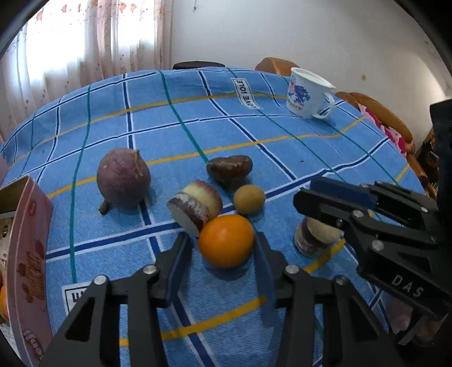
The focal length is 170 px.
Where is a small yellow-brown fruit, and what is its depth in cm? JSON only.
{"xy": [250, 196], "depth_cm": 13.6}
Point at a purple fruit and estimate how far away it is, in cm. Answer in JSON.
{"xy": [123, 172], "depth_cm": 10.9}
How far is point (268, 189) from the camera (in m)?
0.166
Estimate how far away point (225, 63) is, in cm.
184.2
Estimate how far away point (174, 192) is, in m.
0.153
